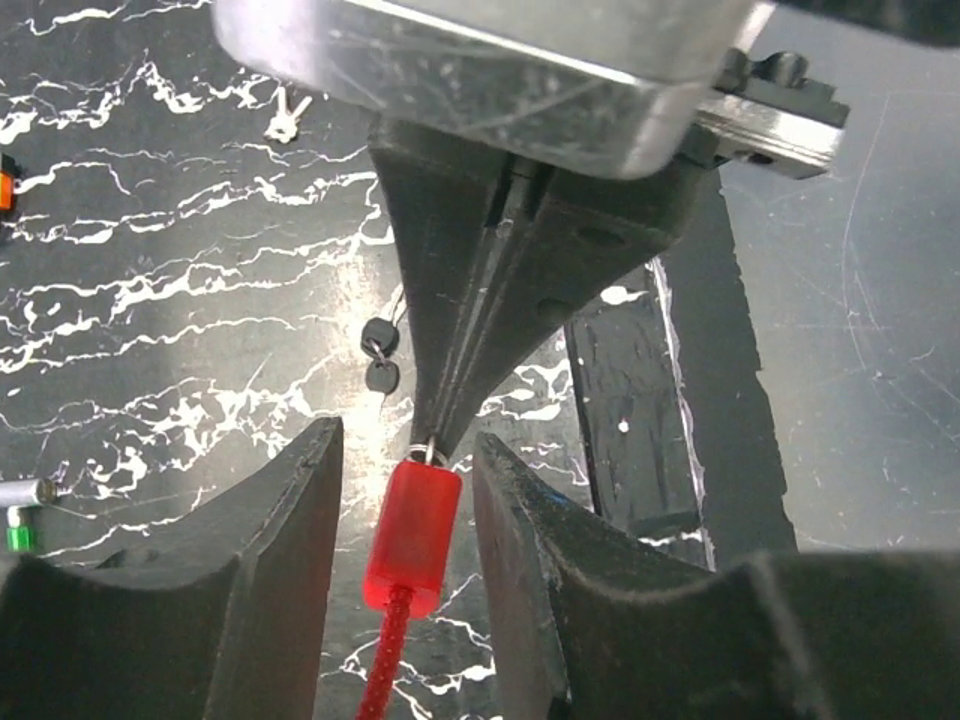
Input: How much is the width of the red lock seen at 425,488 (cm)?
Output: approximately 1.8 cm
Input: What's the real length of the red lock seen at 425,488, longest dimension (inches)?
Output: approximately 1.1 in
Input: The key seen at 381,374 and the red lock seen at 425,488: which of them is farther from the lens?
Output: the key
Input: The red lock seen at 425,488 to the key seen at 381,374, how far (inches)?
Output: approximately 11.7 in
